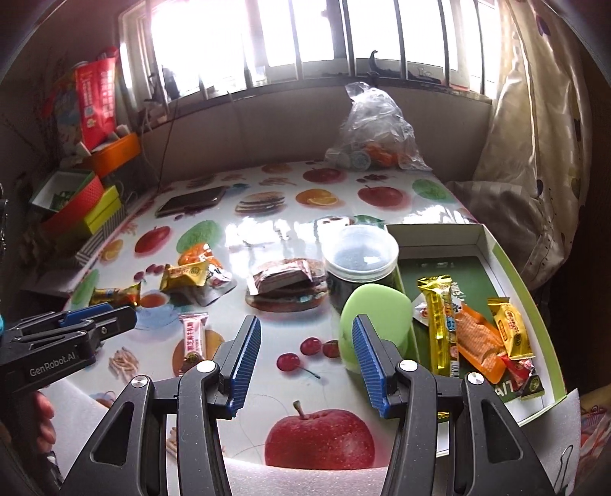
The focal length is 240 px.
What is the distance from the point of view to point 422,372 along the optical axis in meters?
0.071

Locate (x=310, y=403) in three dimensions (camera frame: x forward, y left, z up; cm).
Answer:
(16.6, -0.5, -11.7)

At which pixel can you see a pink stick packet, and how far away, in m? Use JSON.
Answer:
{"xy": [193, 338], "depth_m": 0.201}

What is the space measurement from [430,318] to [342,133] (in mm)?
445

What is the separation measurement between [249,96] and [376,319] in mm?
638

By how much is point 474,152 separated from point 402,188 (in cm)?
40.9

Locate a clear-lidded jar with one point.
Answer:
[360, 260]

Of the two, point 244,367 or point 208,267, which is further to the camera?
point 208,267

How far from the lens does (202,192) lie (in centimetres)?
49.4

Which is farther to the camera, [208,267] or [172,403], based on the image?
[208,267]

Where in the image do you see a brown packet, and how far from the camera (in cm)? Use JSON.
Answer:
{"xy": [285, 276], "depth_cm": 25.6}

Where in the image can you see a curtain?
(534, 152)

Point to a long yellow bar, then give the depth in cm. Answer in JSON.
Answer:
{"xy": [438, 324], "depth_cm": 17.2}

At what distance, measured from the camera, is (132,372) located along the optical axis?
0.623 ft

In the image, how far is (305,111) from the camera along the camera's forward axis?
53.4cm

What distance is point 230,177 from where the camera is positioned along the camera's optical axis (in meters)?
0.567

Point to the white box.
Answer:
(508, 266)

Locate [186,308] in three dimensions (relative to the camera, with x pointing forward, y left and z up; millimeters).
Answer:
(254, 142, -59)

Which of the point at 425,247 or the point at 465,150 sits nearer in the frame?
the point at 425,247

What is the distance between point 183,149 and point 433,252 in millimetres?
698

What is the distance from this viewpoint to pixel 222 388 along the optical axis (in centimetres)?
7.1

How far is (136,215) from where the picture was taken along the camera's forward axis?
492mm

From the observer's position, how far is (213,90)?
0.514m
